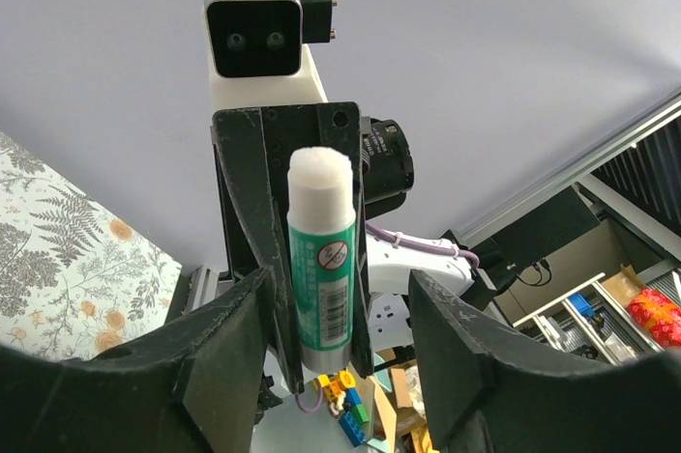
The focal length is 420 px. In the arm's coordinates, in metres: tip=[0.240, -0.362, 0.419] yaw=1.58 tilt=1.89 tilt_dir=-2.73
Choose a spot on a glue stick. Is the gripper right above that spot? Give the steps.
Glue stick: at (318, 177)
Spot straight below the gripper: (299, 306)
Offset right in the picture ≈ -0.037 m (measured in the arm's xy plane; from this camera angle, the point appears right of the landing spot)
Offset up in the picture ≈ -0.030 m (measured in the arm's xy plane; from this camera angle, the point appears above the landing spot)
Picture right, in the arm's axes = (cos(yaw), sin(yaw)) = (cos(1.58), sin(1.58)) = (-0.009, 1.000)
Picture up, in the arm's axes = (-sin(yaw), cos(yaw)) = (-1.000, -0.009)
Move = offset right · picture right + offset up · picture up = -0.037 · (-0.009, 1.000) + (-0.030) · (-1.000, -0.009) = (0.030, -0.037) m
New position = tip + move = (0.240, -0.362) + (0.030, -0.037) = (0.270, -0.399) m
Distance to move = √(0.030² + (-0.037)²) = 0.048 m
Lined up (within 0.02 m)? 0.048 ≥ 0.02, so no
